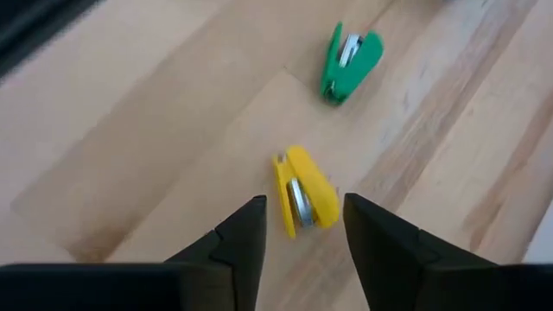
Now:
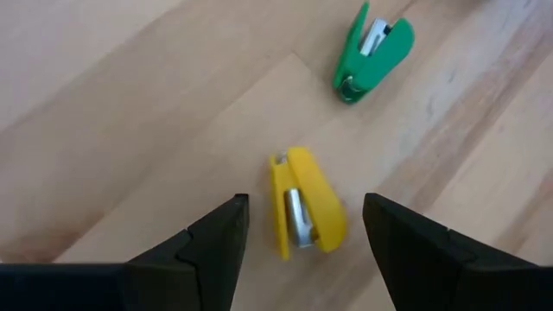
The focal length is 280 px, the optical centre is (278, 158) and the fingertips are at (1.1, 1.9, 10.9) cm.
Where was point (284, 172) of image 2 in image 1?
[285, 168]
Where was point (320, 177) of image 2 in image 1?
[316, 171]
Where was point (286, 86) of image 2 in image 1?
[281, 97]
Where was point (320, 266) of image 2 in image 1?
[322, 242]
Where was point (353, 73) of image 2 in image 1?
[335, 82]
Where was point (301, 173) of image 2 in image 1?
[299, 168]
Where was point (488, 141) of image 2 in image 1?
[460, 124]
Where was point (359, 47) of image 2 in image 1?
[337, 60]
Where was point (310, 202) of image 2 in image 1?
[308, 192]
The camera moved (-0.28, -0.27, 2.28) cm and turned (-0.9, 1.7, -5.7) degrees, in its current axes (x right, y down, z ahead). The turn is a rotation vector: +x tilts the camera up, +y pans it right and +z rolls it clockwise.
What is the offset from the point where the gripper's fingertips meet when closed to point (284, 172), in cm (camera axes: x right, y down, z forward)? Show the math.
In image 1: (285, 168)
Lens distortion: small
Without the rotation = (285, 168) rotated by (0.9, -1.7, 5.7) degrees = (276, 164)
Disparity in x = 276 - 284 = -8 px, too small to triangulate
Depth: about 9.3 cm
Right of the camera = (x - centre x) * depth / focal length = (284 - 278) * 9.3 / 280 = 0.2 cm
Down from the camera = (y - centre y) * depth / focal length = (172 - 158) * 9.3 / 280 = 0.5 cm
Offset = (right, down, depth) - fingertips = (0.2, 0.5, 9.3) - (1.1, 1.9, 10.9) = (-0.9, -1.4, -1.6) cm
Between the fingers? no
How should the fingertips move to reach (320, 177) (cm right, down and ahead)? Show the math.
In image 1: (316, 171)
Lens distortion: small
Without the rotation = (316, 171) rotated by (0.9, -1.7, 5.7) degrees = (306, 170)
Disparity in x = 306 - 320 = -14 px
Pixels from centre = 306 - 278 = 28 px
Depth = (focal length * move right - pixels from centre * move ahead) / disparity = (280 * (-0.28) - 28 * 2.28) / (-14) = (-78.4 - 63.84) / (-14) = -142.24 / (-14) = 10.2 cm
Right of the camera = (x - centre x) * depth / focal length = (320 - 278) * 10.2 / 280 = 1.5 cm
Down from the camera = (y - centre y) * depth / focal length = (177 - 158) * 10.2 / 280 = 0.7 cm
Offset = (right, down, depth) - fingertips = (1.5, 0.7, 10.2) - (1.1, 1.9, 10.9) = (0.4, -1.2, -0.7) cm
Between the fingers? maybe
